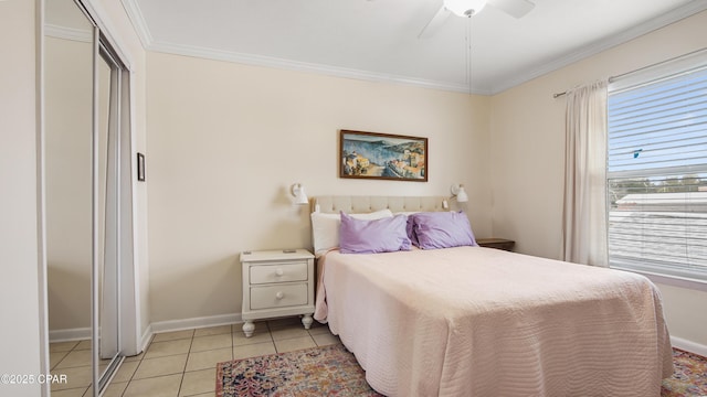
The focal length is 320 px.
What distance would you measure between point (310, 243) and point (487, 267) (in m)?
1.74

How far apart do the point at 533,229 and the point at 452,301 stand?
8.42 ft

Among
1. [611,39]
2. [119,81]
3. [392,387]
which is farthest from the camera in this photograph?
[611,39]

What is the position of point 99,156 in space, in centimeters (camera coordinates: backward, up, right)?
(-183, 24, -145)

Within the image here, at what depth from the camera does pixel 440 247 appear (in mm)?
3006

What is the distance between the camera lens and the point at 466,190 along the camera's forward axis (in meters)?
3.99

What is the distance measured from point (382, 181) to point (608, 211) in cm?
207

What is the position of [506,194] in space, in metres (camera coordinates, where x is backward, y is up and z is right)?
(-3.86, 0.05, 1.85)

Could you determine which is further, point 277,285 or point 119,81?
point 277,285

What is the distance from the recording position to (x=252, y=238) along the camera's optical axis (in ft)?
10.1

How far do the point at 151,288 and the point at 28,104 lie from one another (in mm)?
2130

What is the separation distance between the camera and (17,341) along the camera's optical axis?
3.34 ft

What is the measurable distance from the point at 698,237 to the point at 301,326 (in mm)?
3144

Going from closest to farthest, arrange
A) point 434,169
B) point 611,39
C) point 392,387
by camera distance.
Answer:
point 392,387 < point 611,39 < point 434,169

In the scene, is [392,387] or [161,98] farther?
[161,98]

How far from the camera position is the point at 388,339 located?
1645 millimetres

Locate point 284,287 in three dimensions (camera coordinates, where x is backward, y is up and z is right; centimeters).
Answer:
(-278, -77, -60)

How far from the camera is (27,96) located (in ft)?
3.55

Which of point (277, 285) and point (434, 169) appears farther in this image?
point (434, 169)

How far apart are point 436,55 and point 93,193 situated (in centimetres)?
293

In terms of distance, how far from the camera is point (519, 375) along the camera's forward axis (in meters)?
1.39

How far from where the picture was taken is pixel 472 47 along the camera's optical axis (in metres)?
2.94

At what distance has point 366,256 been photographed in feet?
8.52
